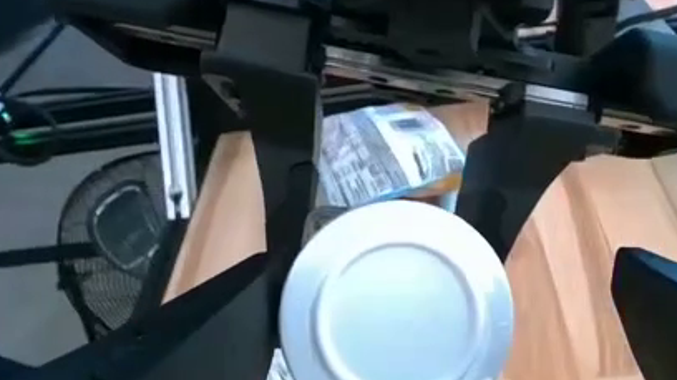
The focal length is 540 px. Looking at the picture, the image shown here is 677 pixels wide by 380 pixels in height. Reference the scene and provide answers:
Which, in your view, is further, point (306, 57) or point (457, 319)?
point (306, 57)

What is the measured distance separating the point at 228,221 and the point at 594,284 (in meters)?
0.278

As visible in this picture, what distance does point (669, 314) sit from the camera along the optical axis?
0.087m

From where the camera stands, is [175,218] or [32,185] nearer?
[175,218]

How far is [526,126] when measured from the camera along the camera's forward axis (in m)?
0.133

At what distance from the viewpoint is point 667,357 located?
0.090 meters

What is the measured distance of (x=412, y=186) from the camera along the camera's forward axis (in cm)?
36.2

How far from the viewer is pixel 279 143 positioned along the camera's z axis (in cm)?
14.3

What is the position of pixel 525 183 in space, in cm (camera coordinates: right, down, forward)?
(5.1, -0.2, 14.3)

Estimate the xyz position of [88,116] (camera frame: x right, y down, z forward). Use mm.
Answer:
(-248, -74, 579)

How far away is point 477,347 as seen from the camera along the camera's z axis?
96 mm

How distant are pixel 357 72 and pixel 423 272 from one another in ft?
0.250

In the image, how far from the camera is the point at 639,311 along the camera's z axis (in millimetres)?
101

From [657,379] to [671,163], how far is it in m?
0.356

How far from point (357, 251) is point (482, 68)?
76 mm

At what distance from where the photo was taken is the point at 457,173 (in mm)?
374

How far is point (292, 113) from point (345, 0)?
32mm

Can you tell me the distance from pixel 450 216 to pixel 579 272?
0.918ft

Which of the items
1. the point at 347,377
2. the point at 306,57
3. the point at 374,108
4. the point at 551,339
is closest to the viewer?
the point at 347,377

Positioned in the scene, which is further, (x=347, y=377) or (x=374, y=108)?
(x=374, y=108)

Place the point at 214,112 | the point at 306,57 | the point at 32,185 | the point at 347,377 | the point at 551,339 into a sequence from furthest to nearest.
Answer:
the point at 32,185 > the point at 214,112 > the point at 551,339 > the point at 306,57 > the point at 347,377

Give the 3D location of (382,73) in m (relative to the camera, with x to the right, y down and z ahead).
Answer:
(0.013, -0.033, 0.154)

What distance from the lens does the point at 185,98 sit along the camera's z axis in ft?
1.490
